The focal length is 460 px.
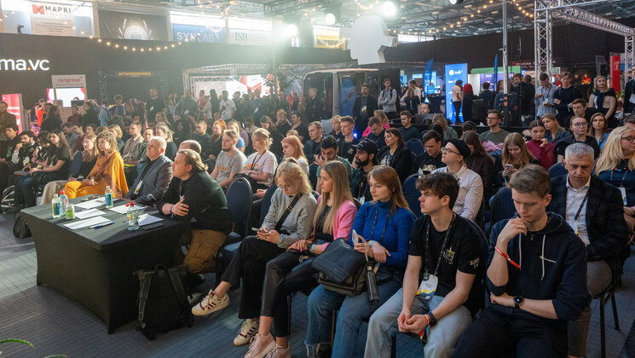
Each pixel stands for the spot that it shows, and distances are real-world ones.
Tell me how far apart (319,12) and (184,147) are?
66.4ft

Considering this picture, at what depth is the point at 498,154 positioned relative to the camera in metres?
4.87

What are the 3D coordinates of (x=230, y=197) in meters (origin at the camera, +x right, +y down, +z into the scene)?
(-0.80, 0.17, 4.22)

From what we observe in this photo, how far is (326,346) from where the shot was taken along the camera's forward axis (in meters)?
2.80

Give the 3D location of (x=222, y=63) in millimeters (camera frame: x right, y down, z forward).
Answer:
(-3771, -4562, 18188)

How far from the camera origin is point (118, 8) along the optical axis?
712 inches

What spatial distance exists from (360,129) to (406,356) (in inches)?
262

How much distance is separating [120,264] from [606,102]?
26.0 ft

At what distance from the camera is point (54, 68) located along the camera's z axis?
14297mm

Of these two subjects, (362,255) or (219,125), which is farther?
(219,125)

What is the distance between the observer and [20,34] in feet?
44.3

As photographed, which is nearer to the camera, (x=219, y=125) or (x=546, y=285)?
(x=546, y=285)

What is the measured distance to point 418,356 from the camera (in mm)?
3000

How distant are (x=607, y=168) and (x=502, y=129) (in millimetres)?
2942

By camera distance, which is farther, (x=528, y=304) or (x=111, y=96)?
(x=111, y=96)

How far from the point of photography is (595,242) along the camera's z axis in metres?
2.69

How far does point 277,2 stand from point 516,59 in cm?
1254

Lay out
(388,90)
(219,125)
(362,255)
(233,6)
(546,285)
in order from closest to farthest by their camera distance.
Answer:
(546,285) < (362,255) < (219,125) < (388,90) < (233,6)

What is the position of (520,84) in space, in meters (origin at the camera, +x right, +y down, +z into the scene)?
(4.62, -2.14, 10.48)

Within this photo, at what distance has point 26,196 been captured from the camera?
276 inches

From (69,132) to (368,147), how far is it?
6.82 meters

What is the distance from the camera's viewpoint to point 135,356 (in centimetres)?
316

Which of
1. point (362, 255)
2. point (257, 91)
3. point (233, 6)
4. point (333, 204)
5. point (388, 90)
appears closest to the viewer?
point (362, 255)
